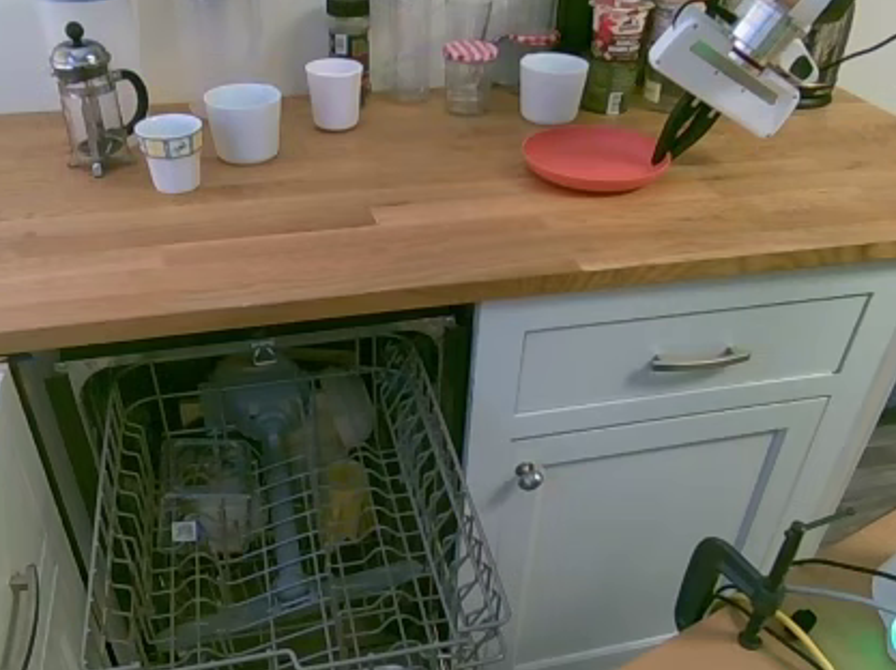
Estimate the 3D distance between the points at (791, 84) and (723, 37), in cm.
10.8
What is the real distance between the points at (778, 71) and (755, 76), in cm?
2.7
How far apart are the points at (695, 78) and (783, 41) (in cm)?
10.1
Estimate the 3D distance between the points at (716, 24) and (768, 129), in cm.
15.7
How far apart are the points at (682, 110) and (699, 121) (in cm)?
2.6
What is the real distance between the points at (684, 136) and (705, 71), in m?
0.087
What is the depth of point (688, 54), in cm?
102.5
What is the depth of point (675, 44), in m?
1.017
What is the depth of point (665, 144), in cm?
110.5
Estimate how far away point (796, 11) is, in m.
0.913
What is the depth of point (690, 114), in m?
1.077
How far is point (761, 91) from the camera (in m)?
1.052
